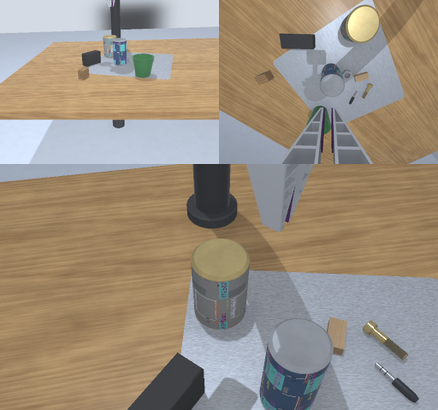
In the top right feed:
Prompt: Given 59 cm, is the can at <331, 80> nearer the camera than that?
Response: Yes

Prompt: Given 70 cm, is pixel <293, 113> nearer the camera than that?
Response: Yes

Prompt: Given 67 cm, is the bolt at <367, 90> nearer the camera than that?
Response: Yes

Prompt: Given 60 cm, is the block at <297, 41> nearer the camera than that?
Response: Yes

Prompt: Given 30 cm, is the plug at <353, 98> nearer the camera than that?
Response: No

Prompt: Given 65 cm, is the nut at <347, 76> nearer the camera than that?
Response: Yes

